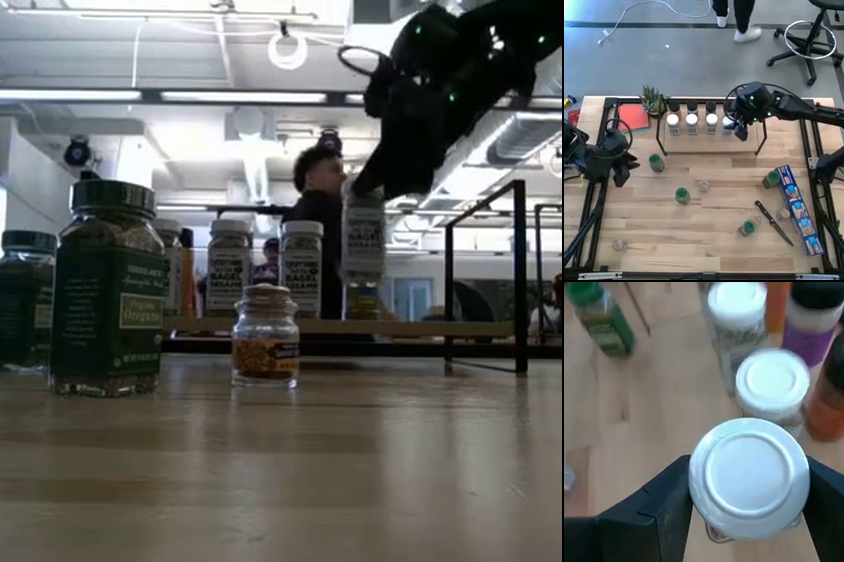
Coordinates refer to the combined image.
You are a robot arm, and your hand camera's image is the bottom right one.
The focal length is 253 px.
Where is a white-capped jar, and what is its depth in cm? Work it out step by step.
Position in the image: (749, 475)
Edges: (746, 418), (752, 539)
Size in pixels = sqrt((752 - 746)^2 + (539 - 418)^2) = 121 px
Real size: about 4.4 cm
Distance from the camera = focal length * real size / size in pixels = 253 * 4.4 / 121 = 9.2 cm
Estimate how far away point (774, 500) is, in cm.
8.7
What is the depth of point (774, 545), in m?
0.207
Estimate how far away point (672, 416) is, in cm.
27.5
